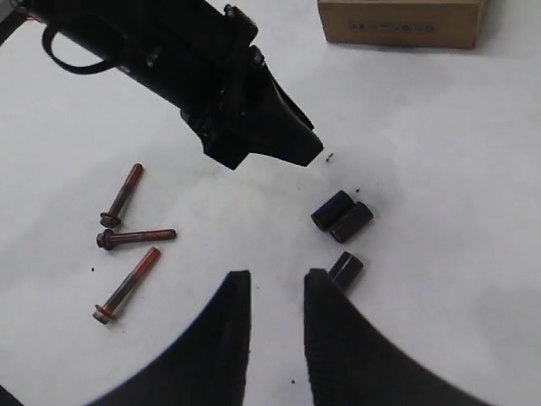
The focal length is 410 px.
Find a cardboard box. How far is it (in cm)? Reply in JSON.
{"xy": [401, 20], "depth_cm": 39.3}
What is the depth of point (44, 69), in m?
0.595
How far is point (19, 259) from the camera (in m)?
0.424
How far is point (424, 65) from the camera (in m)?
0.395
